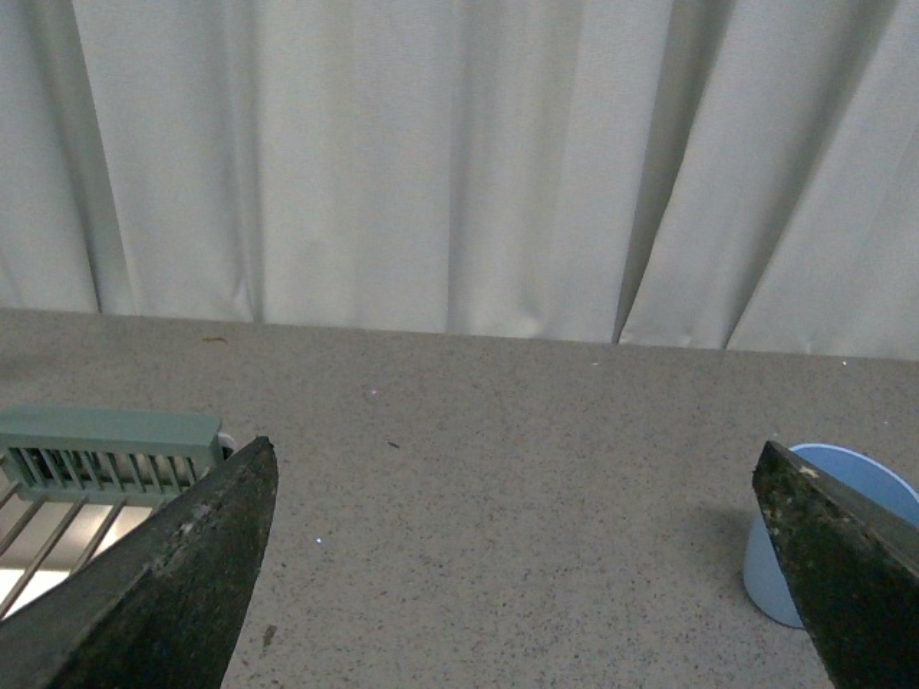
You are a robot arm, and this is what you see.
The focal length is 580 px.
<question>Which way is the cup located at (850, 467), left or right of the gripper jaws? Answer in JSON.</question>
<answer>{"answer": "right"}</answer>
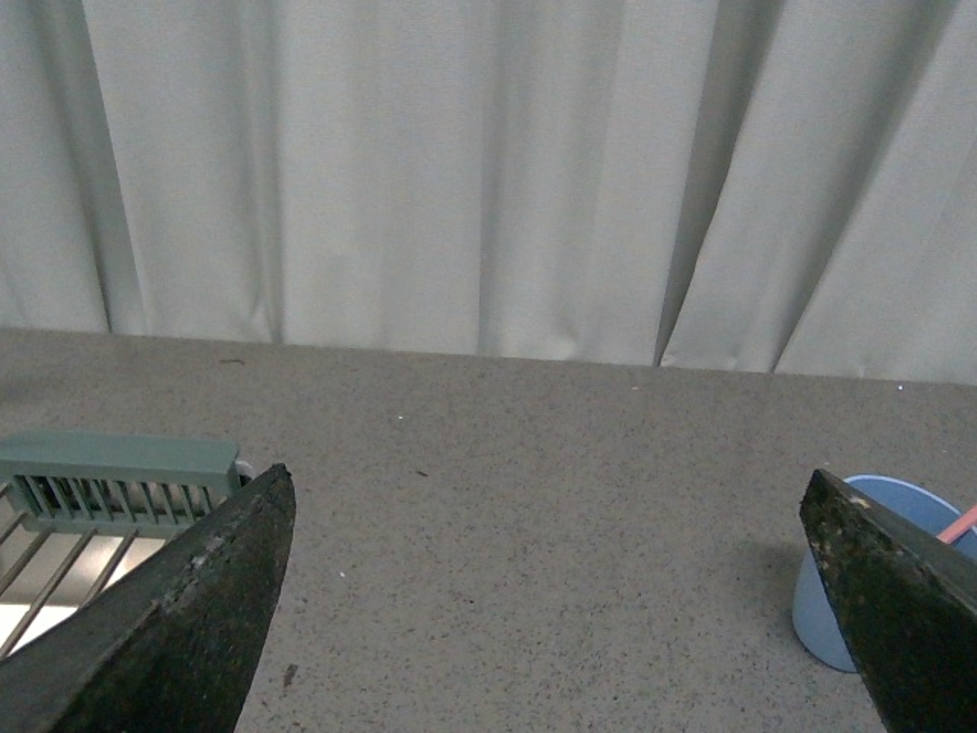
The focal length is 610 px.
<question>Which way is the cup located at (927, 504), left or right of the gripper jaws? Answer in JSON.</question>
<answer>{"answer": "right"}</answer>
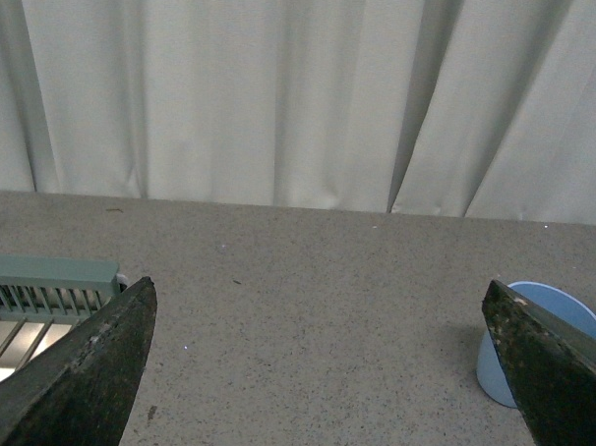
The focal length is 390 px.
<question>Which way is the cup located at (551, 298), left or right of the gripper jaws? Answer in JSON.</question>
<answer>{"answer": "right"}</answer>
